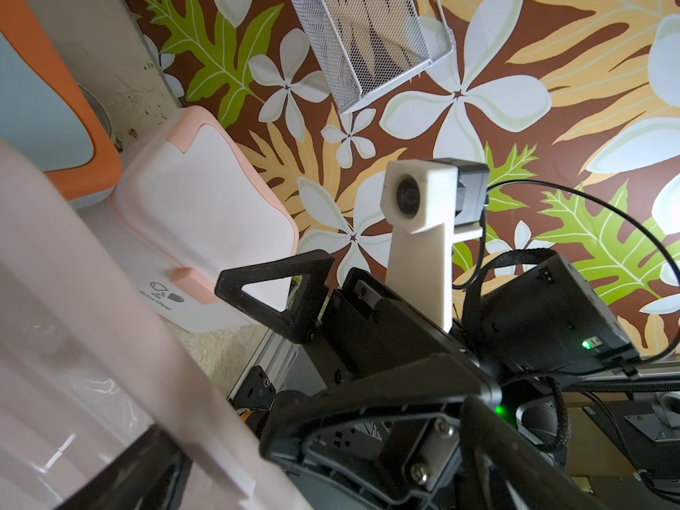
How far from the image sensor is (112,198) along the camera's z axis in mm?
220

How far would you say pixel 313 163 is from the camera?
0.52 m

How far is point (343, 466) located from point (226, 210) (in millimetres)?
257

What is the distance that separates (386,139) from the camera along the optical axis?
0.47 meters

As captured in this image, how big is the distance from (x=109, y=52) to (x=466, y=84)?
0.50 meters

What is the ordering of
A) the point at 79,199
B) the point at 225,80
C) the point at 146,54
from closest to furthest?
the point at 79,199 → the point at 146,54 → the point at 225,80

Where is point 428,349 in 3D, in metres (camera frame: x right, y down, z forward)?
(0.041, 0.042, 0.137)

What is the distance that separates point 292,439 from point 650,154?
558mm

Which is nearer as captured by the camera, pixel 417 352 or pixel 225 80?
pixel 417 352

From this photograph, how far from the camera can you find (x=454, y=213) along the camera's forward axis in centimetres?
14.6

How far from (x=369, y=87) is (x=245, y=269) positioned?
0.38m

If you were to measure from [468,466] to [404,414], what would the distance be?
0.074ft

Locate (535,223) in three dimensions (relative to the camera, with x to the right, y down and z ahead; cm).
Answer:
(31.4, -4.8, 47.2)

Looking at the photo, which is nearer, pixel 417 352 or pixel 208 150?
pixel 417 352

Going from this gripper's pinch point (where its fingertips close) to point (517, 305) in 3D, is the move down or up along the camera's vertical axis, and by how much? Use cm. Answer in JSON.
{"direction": "up", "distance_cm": 2.0}

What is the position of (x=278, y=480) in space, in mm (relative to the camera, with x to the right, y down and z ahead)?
(-22, 76, 103)

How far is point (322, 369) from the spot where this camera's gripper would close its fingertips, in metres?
0.10

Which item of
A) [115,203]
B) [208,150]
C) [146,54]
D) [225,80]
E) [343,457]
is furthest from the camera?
[225,80]

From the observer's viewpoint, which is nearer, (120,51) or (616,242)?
(120,51)

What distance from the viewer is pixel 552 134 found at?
0.41 metres

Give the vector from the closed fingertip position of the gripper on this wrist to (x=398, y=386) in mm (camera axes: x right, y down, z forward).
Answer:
(24, -5, 9)

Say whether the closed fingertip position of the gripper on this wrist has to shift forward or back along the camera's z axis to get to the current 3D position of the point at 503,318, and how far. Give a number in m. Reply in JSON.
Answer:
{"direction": "forward", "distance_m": 0.091}

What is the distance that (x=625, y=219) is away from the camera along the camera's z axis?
43.3 centimetres

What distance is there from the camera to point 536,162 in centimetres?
43.2

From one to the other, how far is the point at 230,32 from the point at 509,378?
57.4 centimetres

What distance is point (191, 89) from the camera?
0.52 metres

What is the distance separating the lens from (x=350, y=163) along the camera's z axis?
50.3 cm
